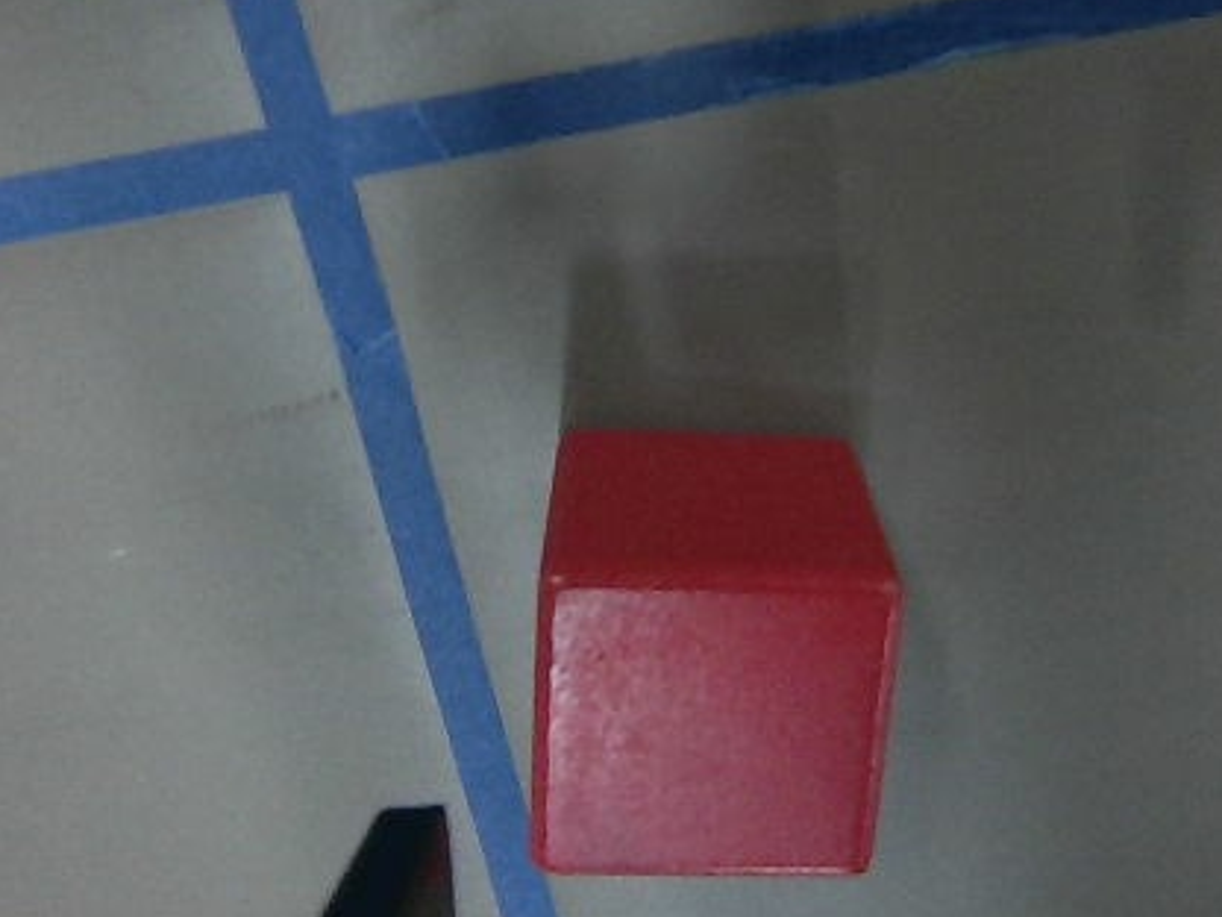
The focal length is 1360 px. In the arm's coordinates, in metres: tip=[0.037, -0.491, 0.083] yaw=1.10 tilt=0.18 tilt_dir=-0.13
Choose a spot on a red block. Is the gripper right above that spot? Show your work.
Red block: at (718, 659)
Where the gripper would land: (827, 690)
Error right in the image ≈ -0.016 m
Error up in the image ≈ 0.004 m
Image right, in the arm's axes = (cos(yaw), sin(yaw)) = (cos(1.10), sin(1.10)) = (0.454, 0.891)
Image up, in the arm's axes = (-sin(yaw), cos(yaw)) = (-0.891, 0.454)
Move = error right * image right + error up * image up = -0.016 * (0.454, 0.891) + 0.004 * (-0.891, 0.454) = (-0.011, -0.012) m
Goal = tip + move = (0.037, -0.491) + (-0.011, -0.012) = (0.026, -0.503) m
Distance to move = sqrt((-0.011)^2 + (-0.012)^2) = 0.016 m
Lined up (within 0.02 m)? 0.016 < 0.02, so yes
